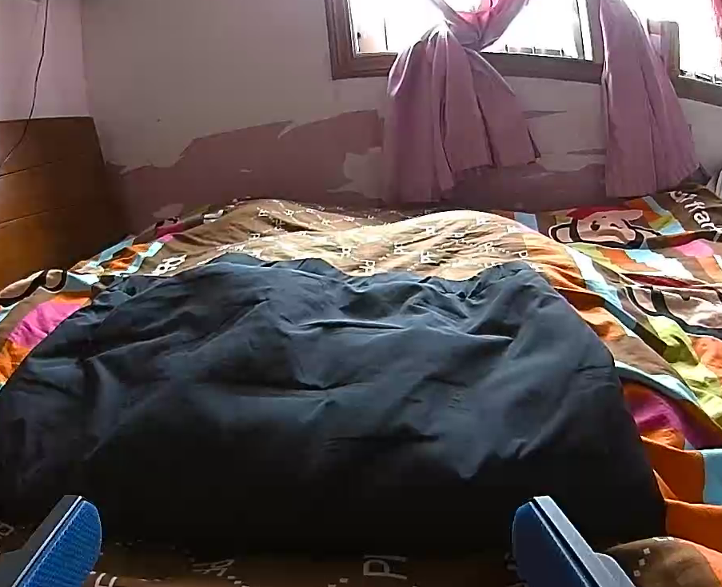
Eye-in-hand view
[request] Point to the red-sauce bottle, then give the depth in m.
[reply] No red-sauce bottle in view.
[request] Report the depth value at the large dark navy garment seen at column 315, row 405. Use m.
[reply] 0.30
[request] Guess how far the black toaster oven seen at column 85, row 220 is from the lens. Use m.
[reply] Not in view.
